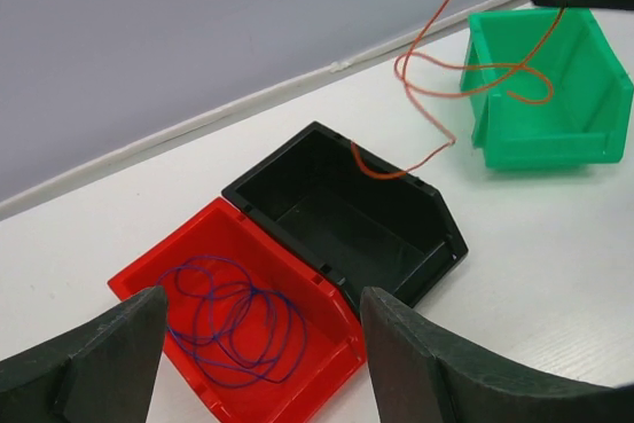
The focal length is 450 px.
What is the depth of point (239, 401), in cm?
36.3
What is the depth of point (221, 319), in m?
0.406
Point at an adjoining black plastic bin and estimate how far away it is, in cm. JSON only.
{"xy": [385, 234], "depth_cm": 43.3}
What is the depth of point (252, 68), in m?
0.569
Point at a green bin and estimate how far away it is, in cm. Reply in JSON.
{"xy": [604, 91], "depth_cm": 42.0}
